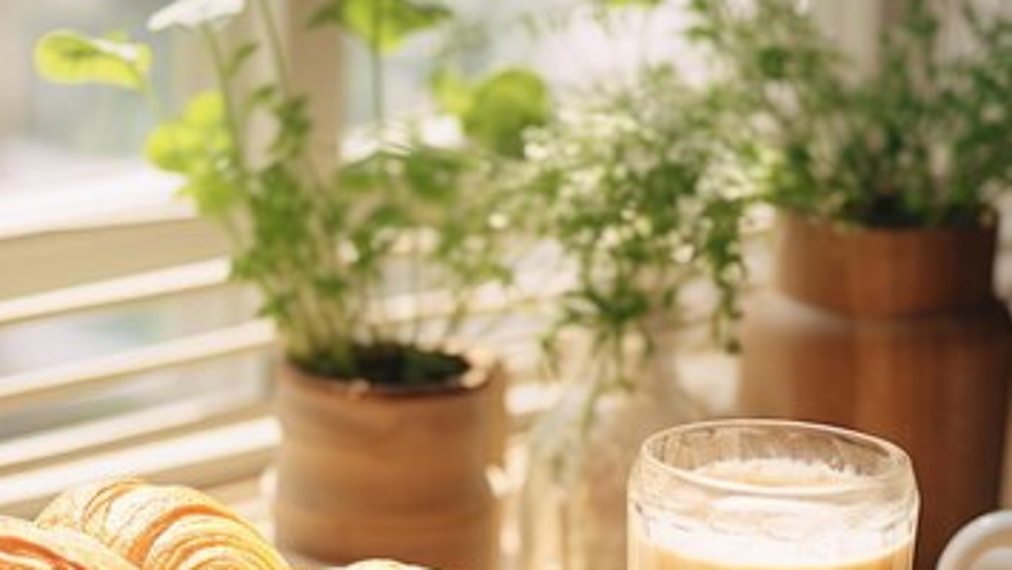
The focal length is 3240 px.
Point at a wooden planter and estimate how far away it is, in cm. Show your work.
Location: (893, 360)
Edge pixels: (799, 218), (979, 514)
Apparent size = √((979 − 799)² + (514 − 218)²) = 346 px
Real size ≈ 12.1 cm
Depth = focal length × real size / apparent size = 3240 × 12.1 / 346 = 113.3 cm
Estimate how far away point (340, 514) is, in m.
1.119
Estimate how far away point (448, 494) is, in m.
1.125
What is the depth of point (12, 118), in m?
1.264
